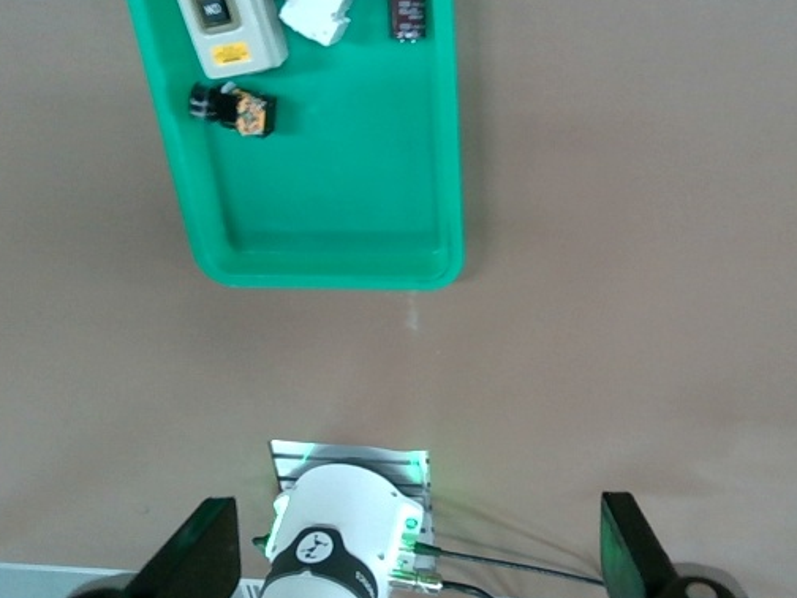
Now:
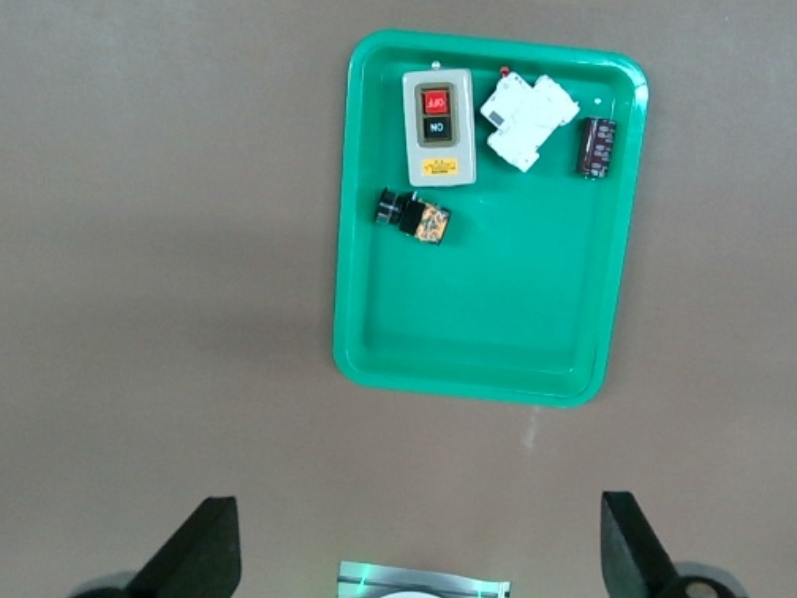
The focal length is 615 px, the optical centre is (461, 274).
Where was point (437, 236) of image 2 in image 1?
[259, 128]
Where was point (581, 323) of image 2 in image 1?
[437, 201]
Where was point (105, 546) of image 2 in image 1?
[69, 440]
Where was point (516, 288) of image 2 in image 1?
[363, 172]
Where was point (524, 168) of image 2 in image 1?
[325, 41]
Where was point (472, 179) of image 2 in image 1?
[269, 63]
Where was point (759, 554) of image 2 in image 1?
[665, 412]
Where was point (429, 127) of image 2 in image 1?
[205, 10]
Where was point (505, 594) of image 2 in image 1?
[425, 460]
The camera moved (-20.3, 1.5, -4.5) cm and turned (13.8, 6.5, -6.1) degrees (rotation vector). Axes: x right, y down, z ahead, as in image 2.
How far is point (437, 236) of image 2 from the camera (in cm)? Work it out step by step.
In image 1: (259, 128)
Lens distortion: small
Without the rotation = (259, 128) rotated by (-13.8, -6.5, 6.1) degrees = (195, 251)
Parallax in x = 195 - 437 = -242 px
Pixels from centre = 195 - 461 = -266 px
Depth = (focal length * move right - pixels from centre * move ahead) / parallax = (615 * (-20.3) - (-266) * (-4.5)) / (-242) = (-12484.5 - 1197) / (-242) = -13681.5 / (-242) = 56.5 cm
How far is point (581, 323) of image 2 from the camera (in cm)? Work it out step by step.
In image 1: (437, 201)
Lens distortion: small
Without the rotation = (437, 201) rotated by (-13.8, -6.5, 6.1) degrees = (366, 344)
Parallax in x = 366 - 581 = -215 px
Pixels from centre = 366 - 461 = -95 px
Depth = (focal length * move right - pixels from centre * move ahead) / parallax = (615 * (-20.3) - (-95) * (-4.5)) / (-215) = (-12484.5 - 427.5) / (-215) = -12912 / (-215) = 60.1 cm
